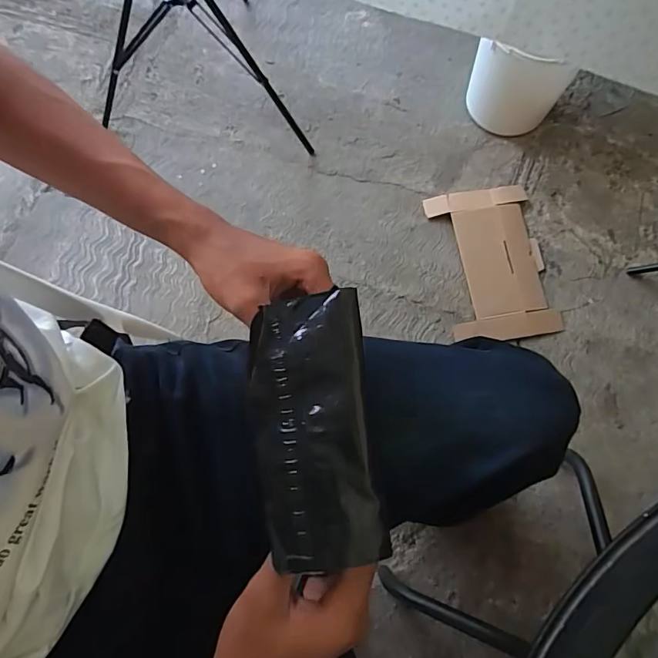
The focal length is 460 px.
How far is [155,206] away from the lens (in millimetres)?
342

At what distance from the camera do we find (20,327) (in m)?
0.288

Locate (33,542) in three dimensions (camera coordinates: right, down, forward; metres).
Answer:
(-0.193, 0.139, 0.297)

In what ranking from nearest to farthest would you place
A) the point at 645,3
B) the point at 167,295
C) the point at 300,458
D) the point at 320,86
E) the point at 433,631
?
1. the point at 300,458
2. the point at 645,3
3. the point at 433,631
4. the point at 167,295
5. the point at 320,86

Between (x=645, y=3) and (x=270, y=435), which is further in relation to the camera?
(x=645, y=3)

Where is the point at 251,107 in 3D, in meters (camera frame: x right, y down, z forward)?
(-0.197, -0.563, 1.158)

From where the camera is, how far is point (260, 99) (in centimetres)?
116.3

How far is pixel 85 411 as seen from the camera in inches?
14.58

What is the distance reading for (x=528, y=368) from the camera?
0.419m

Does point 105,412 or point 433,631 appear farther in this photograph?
point 433,631

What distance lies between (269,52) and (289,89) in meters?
0.140

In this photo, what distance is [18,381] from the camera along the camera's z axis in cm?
26.3

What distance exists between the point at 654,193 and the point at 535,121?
1.064 ft

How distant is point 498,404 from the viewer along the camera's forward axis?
0.386m

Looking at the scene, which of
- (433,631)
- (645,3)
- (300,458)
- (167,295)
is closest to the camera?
(300,458)

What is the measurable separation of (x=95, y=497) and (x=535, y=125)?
119.2 centimetres

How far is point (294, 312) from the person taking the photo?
30.8 cm

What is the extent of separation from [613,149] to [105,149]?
1.199 metres

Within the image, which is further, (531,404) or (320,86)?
(320,86)

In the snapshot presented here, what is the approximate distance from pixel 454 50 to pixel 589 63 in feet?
1.923

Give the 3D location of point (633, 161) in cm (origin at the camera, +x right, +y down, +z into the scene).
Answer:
(74.0, -40.7, 110.8)

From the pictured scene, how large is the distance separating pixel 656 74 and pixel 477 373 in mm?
590

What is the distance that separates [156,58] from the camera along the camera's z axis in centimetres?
120.4
